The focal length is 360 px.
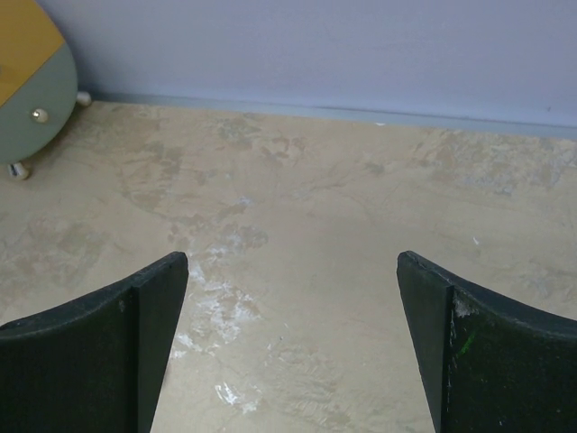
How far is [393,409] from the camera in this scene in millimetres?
302

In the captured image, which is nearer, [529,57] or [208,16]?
[529,57]

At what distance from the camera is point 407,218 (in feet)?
1.25

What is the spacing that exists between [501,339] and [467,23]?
36.4cm

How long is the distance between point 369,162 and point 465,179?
0.356 feet

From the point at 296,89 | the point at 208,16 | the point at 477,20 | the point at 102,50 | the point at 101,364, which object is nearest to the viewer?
the point at 101,364

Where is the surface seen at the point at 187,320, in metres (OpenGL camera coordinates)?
(-0.113, -0.106, -0.375)

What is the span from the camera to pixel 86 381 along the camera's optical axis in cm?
7.8

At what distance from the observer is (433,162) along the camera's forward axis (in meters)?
0.41

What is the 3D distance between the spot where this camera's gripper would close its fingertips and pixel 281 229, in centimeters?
25.5

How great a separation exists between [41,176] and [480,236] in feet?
1.97

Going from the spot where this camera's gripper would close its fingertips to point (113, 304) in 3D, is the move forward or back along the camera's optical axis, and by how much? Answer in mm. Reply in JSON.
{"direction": "back", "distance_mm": 59}

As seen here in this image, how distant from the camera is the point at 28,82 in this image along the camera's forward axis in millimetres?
478

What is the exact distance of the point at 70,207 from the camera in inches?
19.16

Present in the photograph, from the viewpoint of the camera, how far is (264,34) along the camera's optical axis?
1.372 feet

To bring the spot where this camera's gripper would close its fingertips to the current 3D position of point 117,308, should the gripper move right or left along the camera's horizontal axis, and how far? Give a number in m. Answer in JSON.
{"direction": "left", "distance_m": 0.045}

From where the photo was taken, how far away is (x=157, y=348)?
0.12 metres

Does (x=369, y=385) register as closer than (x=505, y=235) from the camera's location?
Yes

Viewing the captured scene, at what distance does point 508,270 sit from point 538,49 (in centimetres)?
21.7

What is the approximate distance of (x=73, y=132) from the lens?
0.56 meters

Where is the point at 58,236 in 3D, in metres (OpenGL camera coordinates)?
(-0.314, -0.021, -0.466)

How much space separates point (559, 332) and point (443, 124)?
0.41m

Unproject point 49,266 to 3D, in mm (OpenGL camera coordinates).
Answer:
(-313, -58, -446)

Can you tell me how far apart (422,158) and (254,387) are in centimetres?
30.7

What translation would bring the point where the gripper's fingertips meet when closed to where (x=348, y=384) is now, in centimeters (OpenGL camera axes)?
(5.0, -13.1, -16.7)

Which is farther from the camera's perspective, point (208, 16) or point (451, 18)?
point (208, 16)

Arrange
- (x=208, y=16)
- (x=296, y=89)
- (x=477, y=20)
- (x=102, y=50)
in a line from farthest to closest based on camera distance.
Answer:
(x=102, y=50)
(x=296, y=89)
(x=208, y=16)
(x=477, y=20)
